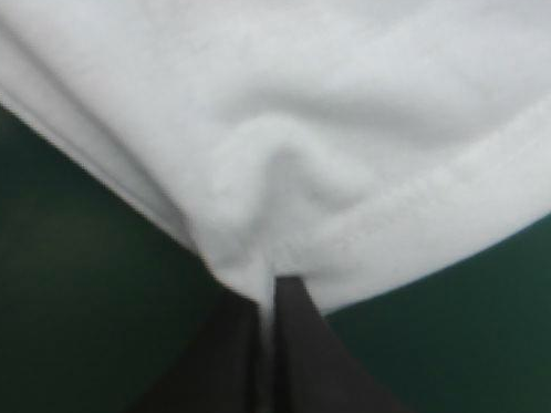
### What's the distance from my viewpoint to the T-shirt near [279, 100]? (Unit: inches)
That's 4.6 in.

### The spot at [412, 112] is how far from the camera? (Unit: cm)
Roughly 11.8 cm from the viewpoint.

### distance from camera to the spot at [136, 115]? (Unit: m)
It's roughly 0.113 m from the lens.

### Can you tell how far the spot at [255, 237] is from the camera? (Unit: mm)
Close to 120 mm.

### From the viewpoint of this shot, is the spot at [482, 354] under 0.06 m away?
no

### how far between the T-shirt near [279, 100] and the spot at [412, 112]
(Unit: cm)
Close to 2.9 cm.

